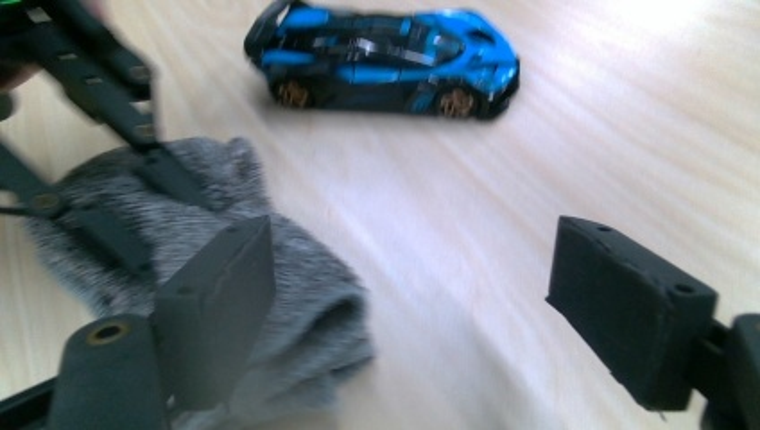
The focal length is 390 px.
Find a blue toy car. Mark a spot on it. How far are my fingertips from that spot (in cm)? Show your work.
Where the fingertips would meet: at (410, 237), depth ≈ 11.2 cm
Blue toy car: at (420, 63), depth ≈ 20.3 cm
Ahead = object depth − fingertip depth = 20.3 − 11.2 = 9.1 cm
Right of the fingertips ≈ 1.2 cm
Down from the fingertips ≈ -8.5 cm
Total distance = √(ahead² + right² + down²) = √(9.1² + 1.2² + (-8.5)²) = 12.5 cm
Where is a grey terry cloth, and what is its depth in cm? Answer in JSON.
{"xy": [312, 348], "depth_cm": 12.3}
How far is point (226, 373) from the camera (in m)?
0.067
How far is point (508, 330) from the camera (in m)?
0.148
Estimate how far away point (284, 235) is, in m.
0.127
